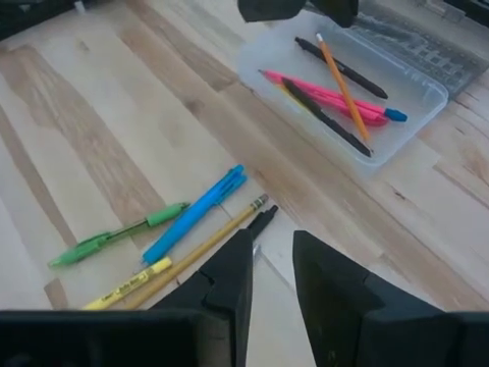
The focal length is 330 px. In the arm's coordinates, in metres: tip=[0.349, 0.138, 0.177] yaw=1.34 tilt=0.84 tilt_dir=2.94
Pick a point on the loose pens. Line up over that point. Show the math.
Loose pens: pixel (185, 220)
Where the gripper would land: (259, 313)
Gap right in the picture ≈ -0.068 m
Gap up in the picture ≈ 0.084 m
Picture right, in the arm's axes = (cos(yaw), sin(yaw)) = (cos(1.34), sin(1.34)) = (0.229, 0.973)
Picture up, in the arm's axes = (-sin(yaw), cos(yaw)) = (-0.973, 0.229)
Move = gap right × picture right + gap up × picture up = -0.068 × (0.229, 0.973) + 0.084 × (-0.973, 0.229) = (-0.097, -0.047) m
New position = tip + move = (0.349, 0.138) + (-0.097, -0.047) = (0.252, 0.091) m
Distance to move = √((-0.097)² + (-0.047)²) = 0.108 m
Lined up already (within 0.02 m)? 0.108 ≥ 0.02, so no
